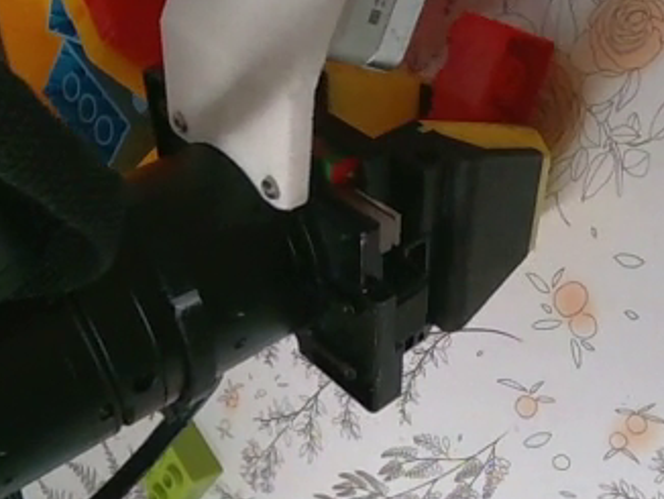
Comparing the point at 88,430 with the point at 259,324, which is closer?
the point at 88,430

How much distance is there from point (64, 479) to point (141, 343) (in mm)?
332

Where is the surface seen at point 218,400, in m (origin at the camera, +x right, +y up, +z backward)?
(-0.052, -0.071, -0.378)

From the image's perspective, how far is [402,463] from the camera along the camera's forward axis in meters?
0.31

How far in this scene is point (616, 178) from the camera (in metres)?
0.25

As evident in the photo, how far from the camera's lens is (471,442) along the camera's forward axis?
0.29 meters

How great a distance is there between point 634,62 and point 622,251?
0.06m

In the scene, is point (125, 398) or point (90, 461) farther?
point (90, 461)

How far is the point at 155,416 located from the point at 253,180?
0.25m

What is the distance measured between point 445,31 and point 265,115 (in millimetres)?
126

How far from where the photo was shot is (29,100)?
0.13 m

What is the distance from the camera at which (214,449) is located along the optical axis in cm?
38.2

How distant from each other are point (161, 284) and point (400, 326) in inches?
2.31

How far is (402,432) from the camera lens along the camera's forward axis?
310 mm

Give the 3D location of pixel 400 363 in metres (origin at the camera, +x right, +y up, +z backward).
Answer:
(0.018, -0.030, -0.206)

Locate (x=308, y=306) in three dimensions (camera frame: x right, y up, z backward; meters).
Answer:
(-0.006, -0.015, -0.204)

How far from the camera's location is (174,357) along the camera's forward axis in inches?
7.12

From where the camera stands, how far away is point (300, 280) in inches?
7.81

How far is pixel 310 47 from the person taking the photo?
0.563 ft

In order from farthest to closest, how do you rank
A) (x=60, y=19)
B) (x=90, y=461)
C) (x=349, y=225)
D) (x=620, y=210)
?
(x=90, y=461) > (x=60, y=19) > (x=620, y=210) > (x=349, y=225)

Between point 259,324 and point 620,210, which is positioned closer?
point 259,324

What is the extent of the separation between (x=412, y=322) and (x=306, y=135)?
0.05m

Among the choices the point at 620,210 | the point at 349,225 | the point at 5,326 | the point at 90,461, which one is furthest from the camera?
the point at 90,461
